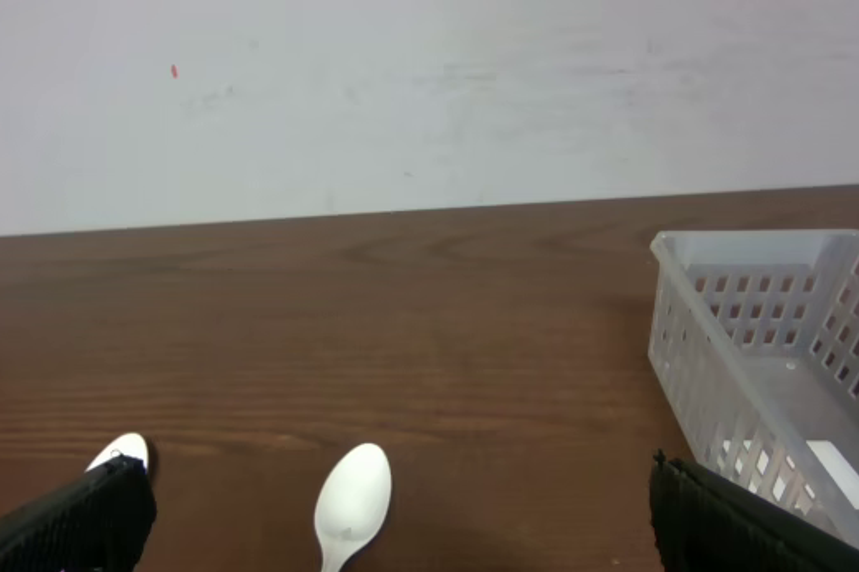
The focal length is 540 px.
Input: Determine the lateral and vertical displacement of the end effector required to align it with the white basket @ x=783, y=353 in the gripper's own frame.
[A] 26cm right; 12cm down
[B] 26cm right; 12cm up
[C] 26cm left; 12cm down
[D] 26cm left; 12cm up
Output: A
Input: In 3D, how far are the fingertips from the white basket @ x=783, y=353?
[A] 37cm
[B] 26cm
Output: A
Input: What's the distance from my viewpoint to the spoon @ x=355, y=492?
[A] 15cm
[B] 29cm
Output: B
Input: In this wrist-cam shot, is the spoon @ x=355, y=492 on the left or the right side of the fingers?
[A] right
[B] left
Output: B
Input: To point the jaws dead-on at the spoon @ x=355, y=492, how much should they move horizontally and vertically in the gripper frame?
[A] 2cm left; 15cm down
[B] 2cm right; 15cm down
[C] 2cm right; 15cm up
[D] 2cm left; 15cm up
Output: A
